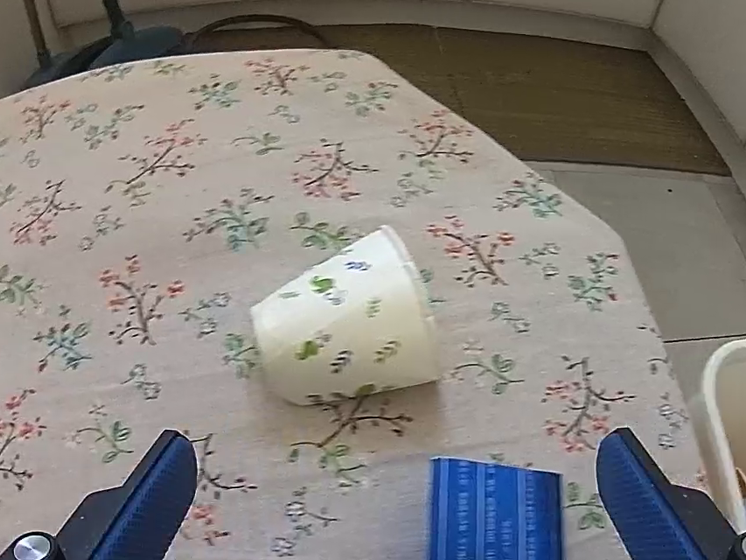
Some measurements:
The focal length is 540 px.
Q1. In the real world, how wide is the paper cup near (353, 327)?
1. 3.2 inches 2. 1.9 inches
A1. 1

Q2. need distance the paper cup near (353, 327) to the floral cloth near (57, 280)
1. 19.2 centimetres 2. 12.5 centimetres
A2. 1

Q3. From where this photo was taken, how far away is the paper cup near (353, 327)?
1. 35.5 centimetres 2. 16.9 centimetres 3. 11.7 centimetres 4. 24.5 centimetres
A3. 4

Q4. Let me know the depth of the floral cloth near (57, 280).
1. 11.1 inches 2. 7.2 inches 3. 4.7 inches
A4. 1

